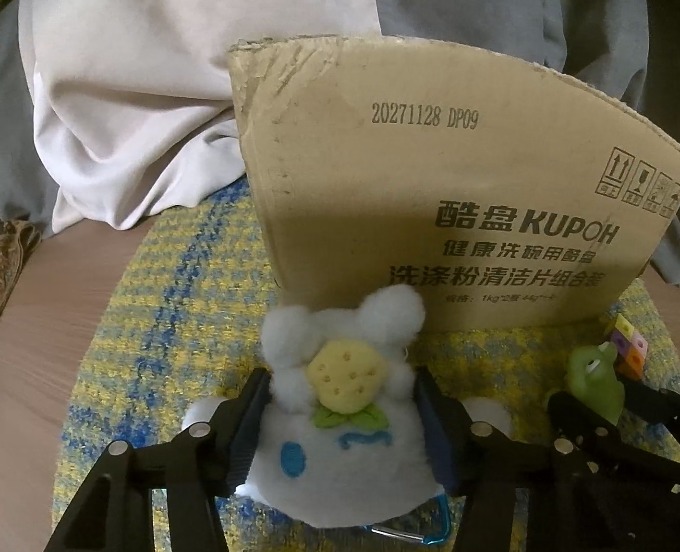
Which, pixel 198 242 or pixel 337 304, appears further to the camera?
pixel 198 242

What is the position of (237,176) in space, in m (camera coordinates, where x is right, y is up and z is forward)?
(-0.115, 0.115, 0.310)

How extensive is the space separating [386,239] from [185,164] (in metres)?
0.272

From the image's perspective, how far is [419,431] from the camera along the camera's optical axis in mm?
91

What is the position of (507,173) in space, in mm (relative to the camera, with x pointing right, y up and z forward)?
(58, 37, 87)

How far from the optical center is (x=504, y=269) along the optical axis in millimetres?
124

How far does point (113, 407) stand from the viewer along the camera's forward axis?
13.8 cm

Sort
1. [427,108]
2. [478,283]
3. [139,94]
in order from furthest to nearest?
[139,94] > [478,283] > [427,108]

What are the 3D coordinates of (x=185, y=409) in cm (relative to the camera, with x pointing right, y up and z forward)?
(-8.9, -7.5, 14.1)

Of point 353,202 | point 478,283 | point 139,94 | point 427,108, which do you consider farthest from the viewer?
point 139,94

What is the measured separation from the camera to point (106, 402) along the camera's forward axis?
14.0 cm

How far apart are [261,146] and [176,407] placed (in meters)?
0.148

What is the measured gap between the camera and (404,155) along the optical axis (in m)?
0.087

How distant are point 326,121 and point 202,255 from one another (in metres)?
0.190

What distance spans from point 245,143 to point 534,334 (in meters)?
0.195

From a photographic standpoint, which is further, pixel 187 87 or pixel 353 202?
pixel 187 87

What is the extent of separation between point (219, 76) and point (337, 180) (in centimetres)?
28.8

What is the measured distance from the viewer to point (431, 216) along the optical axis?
0.342ft

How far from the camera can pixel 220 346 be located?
0.171m

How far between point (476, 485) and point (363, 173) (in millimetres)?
96

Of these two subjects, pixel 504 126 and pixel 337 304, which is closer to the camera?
pixel 504 126

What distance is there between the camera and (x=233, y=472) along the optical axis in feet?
0.211

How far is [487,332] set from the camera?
6.61 inches
